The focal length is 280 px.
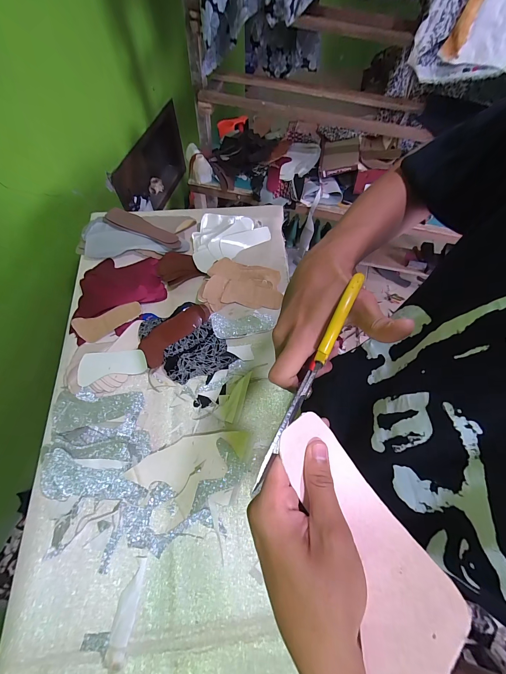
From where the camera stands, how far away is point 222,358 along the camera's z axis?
2.277 feet

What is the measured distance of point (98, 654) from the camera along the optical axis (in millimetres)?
467

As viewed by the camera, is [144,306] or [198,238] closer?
[144,306]

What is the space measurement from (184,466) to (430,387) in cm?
51.0

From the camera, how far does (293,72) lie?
1.038m

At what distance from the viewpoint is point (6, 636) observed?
1.532ft

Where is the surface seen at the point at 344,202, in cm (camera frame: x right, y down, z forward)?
(37.1, -54.3, 112.3)

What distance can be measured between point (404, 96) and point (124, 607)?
164.6 cm

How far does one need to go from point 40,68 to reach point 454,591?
1.444m

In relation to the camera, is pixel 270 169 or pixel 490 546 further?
pixel 270 169

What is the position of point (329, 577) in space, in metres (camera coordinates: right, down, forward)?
(0.044, 0.140, 0.162)

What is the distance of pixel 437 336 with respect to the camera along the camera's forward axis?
0.244 metres

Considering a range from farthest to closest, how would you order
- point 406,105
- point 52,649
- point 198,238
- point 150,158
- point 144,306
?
point 150,158, point 406,105, point 198,238, point 144,306, point 52,649

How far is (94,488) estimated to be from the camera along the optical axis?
1.831 feet

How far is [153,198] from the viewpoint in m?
1.536

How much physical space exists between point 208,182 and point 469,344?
3.787 feet

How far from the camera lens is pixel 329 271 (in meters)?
0.269

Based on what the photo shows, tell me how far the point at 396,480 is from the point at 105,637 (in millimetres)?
578

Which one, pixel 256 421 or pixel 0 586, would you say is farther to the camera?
pixel 0 586

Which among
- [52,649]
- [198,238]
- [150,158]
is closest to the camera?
[52,649]

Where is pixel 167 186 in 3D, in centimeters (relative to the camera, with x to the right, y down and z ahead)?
(-48.9, -85.8, 158.8)

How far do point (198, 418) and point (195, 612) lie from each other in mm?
337

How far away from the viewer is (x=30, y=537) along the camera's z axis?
52.4 cm
